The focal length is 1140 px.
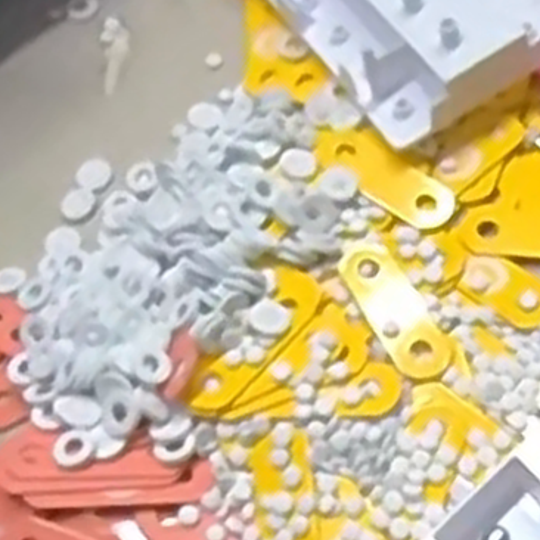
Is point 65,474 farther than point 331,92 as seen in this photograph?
No

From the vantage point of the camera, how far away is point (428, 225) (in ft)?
1.528

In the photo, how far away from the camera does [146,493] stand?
422mm

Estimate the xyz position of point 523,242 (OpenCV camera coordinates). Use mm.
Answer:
(104, -11, 461)

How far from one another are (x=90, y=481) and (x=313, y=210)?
0.140 metres

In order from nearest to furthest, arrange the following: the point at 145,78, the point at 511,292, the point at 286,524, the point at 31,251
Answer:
the point at 286,524 → the point at 511,292 → the point at 31,251 → the point at 145,78

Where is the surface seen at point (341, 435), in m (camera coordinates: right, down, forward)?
(0.026, 0.061, 0.417)

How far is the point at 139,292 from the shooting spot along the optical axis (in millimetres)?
458

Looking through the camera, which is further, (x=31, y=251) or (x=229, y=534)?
(x=31, y=251)

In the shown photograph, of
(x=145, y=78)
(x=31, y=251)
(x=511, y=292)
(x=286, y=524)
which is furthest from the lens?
(x=145, y=78)

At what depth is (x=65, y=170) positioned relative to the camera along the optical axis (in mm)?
534

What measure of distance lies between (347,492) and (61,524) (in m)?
0.105

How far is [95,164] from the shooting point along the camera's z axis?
524mm

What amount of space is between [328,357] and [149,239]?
0.307 feet

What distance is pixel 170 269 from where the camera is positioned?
1.506 ft

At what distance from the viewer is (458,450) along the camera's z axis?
0.412m

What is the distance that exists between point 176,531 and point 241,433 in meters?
0.043

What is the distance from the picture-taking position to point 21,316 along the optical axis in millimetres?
483

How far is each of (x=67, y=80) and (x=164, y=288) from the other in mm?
157

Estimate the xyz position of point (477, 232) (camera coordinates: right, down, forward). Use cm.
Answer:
(8.6, -1.6, 46.6)

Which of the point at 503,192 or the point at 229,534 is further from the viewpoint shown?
the point at 503,192

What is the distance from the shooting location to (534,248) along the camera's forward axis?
459 millimetres

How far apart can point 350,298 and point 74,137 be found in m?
0.169
